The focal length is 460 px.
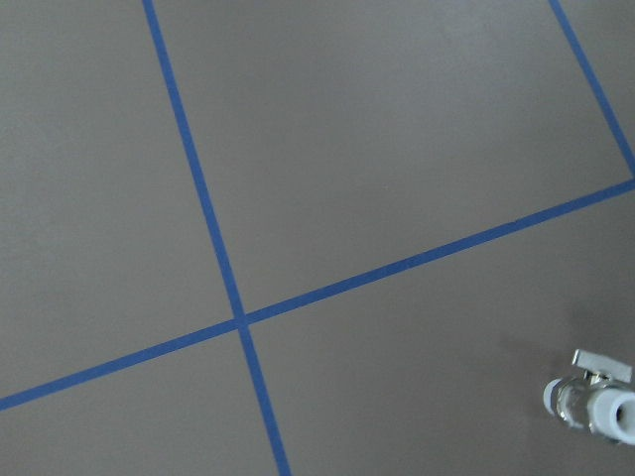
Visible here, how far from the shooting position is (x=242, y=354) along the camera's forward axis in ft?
1.326

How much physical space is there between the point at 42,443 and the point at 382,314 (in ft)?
1.019

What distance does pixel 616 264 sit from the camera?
1.401 feet

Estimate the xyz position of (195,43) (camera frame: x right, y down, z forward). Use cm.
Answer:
(-12.0, -19.5, 45.6)

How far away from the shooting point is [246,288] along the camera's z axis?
0.414m

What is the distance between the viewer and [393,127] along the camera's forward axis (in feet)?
1.458

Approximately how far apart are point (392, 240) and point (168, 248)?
20.5 cm

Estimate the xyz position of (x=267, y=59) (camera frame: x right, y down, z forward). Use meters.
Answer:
(-0.049, -0.179, 0.455)

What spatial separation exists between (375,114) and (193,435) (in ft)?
1.099

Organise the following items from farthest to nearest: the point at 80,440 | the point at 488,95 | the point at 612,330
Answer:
the point at 488,95 > the point at 612,330 > the point at 80,440

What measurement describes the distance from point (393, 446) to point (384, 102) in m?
0.316

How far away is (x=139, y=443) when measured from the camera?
0.389 m

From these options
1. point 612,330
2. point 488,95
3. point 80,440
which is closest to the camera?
point 80,440

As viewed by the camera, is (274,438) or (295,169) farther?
(295,169)

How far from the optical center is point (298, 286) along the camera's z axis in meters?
0.415

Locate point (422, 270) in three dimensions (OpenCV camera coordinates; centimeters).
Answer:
(9.6, 2.8, 42.1)

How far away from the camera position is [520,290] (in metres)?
0.420

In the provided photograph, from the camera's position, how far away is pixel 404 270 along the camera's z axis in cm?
42.1

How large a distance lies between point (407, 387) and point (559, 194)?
231 millimetres

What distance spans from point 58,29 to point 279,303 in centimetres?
35.1

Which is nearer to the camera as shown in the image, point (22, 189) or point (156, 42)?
point (22, 189)

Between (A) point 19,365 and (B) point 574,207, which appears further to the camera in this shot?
(B) point 574,207

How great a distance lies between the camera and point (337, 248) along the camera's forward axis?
1.386 feet
